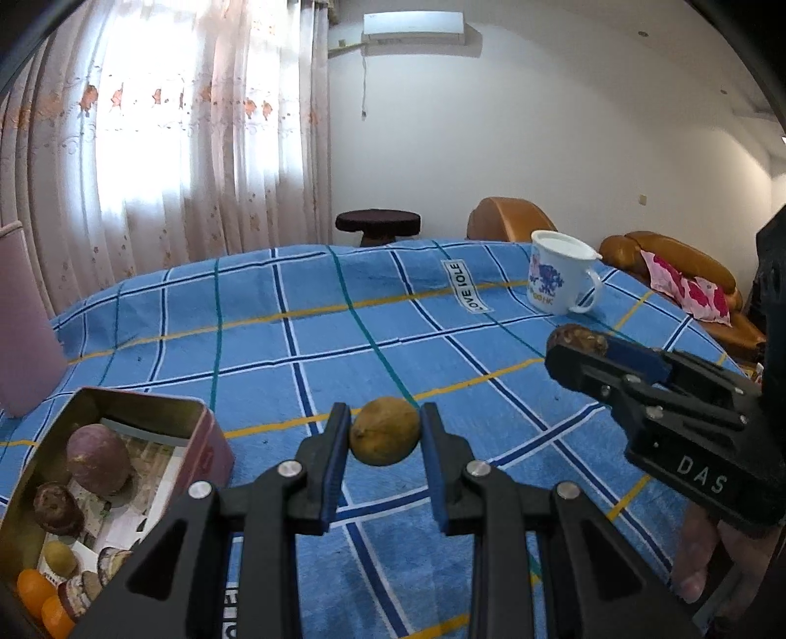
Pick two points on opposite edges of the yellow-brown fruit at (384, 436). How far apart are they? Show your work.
True size: about 2.7 cm
Endpoints: (384, 396), (384, 466)
Apparent size = 466 - 396 = 70 px
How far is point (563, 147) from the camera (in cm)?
180.9
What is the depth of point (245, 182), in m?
1.345
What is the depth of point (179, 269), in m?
0.331
